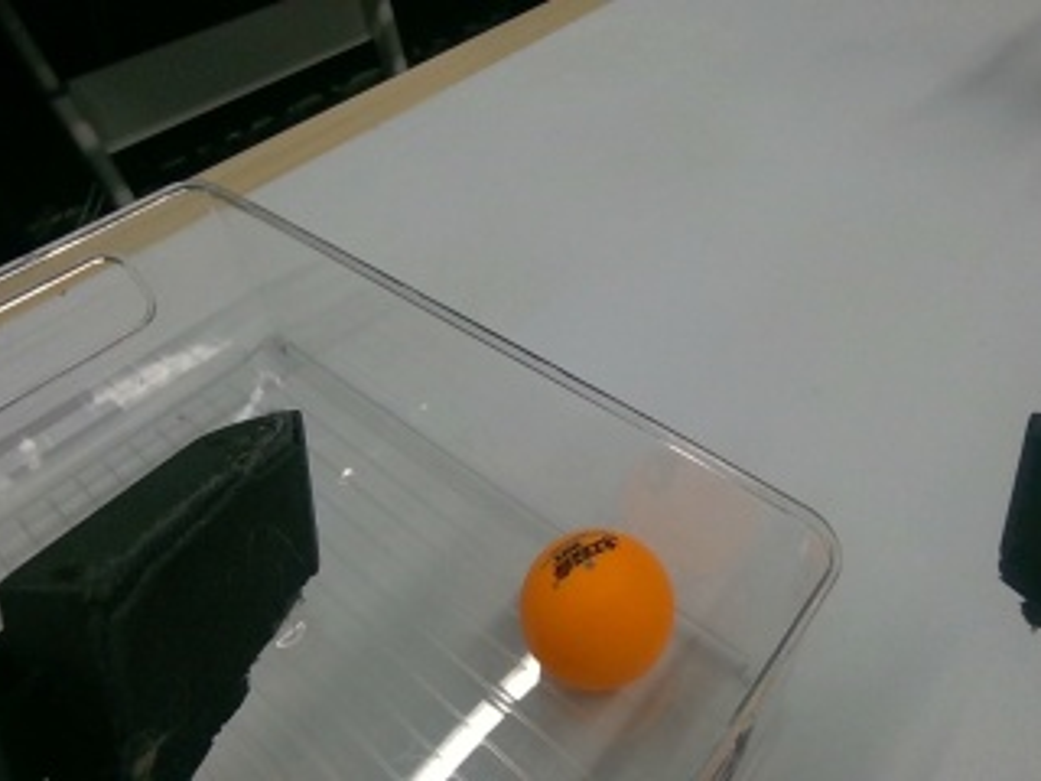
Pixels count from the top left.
1. Quick check: width of the orange ball at (596, 606) in metres? Number only.
0.038
2. For this photo, is the tray at (190, 320) or the orange ball at (596, 606) closer to the camera?
orange ball
